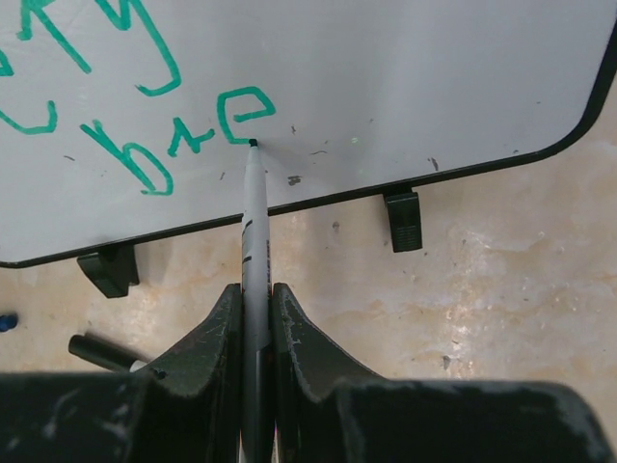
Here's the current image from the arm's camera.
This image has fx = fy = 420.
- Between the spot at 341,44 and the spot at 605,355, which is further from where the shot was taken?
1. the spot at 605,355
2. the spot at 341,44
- 1
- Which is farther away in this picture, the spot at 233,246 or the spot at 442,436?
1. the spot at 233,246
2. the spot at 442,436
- 1
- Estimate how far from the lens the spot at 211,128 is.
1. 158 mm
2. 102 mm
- 1
